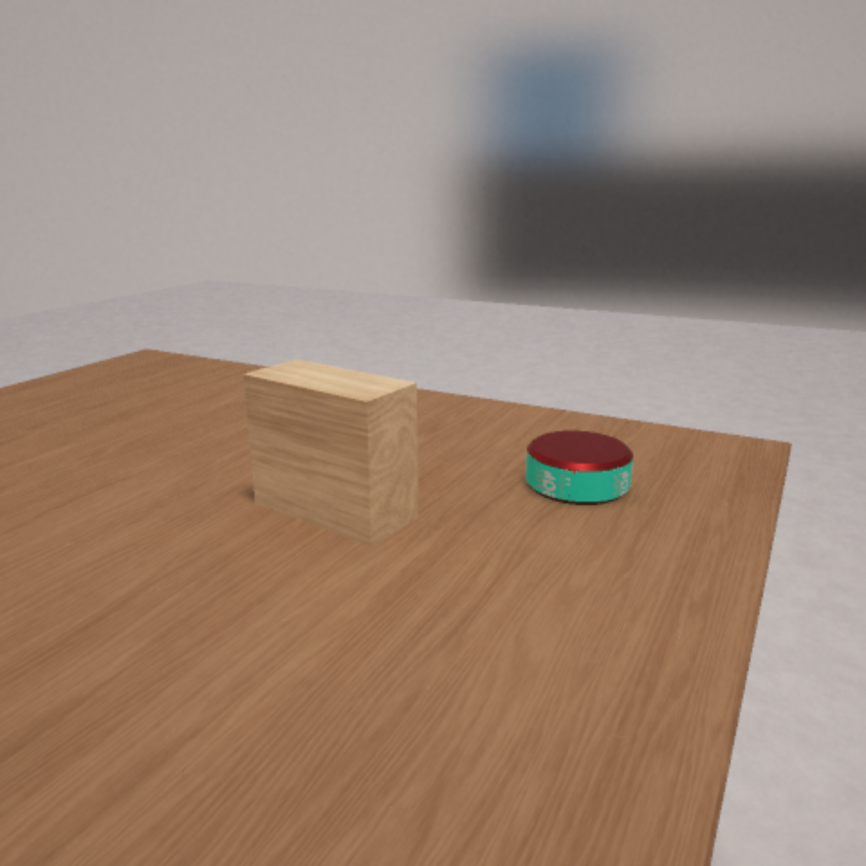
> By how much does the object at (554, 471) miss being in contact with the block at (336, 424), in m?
0.103
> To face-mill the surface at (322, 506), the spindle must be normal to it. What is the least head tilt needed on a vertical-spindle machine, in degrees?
90
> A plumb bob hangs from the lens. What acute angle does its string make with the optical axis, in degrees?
70
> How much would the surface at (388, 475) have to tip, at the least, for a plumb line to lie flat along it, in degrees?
0
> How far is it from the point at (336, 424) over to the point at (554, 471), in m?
0.181
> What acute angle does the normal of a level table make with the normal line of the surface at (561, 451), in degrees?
1
